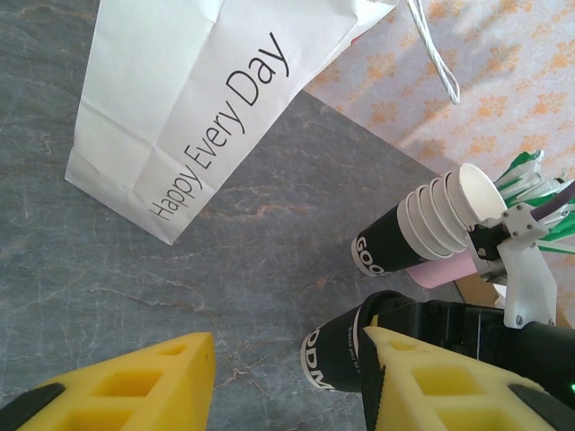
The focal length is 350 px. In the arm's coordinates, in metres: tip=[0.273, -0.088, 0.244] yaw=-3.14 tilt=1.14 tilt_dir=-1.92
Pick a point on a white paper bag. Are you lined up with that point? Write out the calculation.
White paper bag: at (190, 78)
Spot straight below the gripper: (101, 406)
Error right in the image ≈ -0.028 m (measured in the arm's xy plane; from this camera angle, the point appears right of the landing spot)
Error up in the image ≈ 0.155 m
Image right, in the arm's axes = (cos(yaw), sin(yaw)) = (cos(-3.14), sin(-3.14)) = (-1.000, -0.002)
Image up, in the arm's axes = (-sin(yaw), cos(yaw)) = (0.002, -1.000)
Move = error right × image right + error up × image up = -0.028 × (-1.000, -0.002) + 0.155 × (0.002, -1.000) = (0.028, -0.155) m
Target = tip + move = (0.273, -0.088) + (0.028, -0.155) = (0.301, -0.243) m
Distance to move = √(0.028² + (-0.155)²) = 0.158 m
Lined up (within 0.02 m)? 0.158 ≥ 0.02, so no
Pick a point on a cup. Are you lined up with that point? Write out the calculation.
Cup: at (382, 250)
Spot straight below the gripper: (101, 406)
Error right in the image ≈ 0.268 m
Error up in the image ≈ 0.181 m
Image right, in the arm's axes = (cos(yaw), sin(yaw)) = (cos(-3.14), sin(-3.14)) = (-1.000, -0.002)
Image up, in the arm's axes = (-sin(yaw), cos(yaw)) = (0.002, -1.000)
Move = error right × image right + error up × image up = 0.268 × (-1.000, -0.002) + 0.181 × (0.002, -1.000) = (-0.268, -0.182) m
Target = tip + move = (0.273, -0.088) + (-0.268, -0.182) = (0.005, -0.270) m
Distance to move = √((-0.268)² + (-0.182)²) = 0.324 m
Lined up (within 0.02 m)? 0.324 ≥ 0.02, so no
